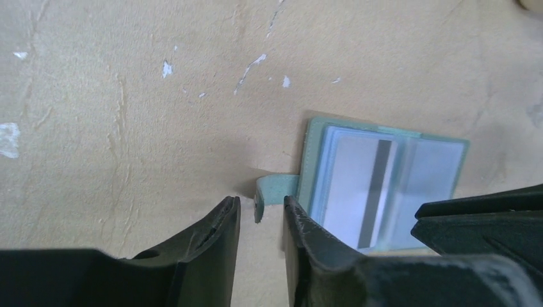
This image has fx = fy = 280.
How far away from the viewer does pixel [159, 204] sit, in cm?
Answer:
The depth is 16.5 centimeters.
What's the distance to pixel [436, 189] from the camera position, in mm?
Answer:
That's 232 millimeters.
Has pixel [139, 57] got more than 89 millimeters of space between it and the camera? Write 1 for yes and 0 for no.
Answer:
1
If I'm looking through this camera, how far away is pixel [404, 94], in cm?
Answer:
Approximately 21.0 centimeters.
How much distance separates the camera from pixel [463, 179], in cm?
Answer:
It's roughly 25.4 centimeters from the lens.
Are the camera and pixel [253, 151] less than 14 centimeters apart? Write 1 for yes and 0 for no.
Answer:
0
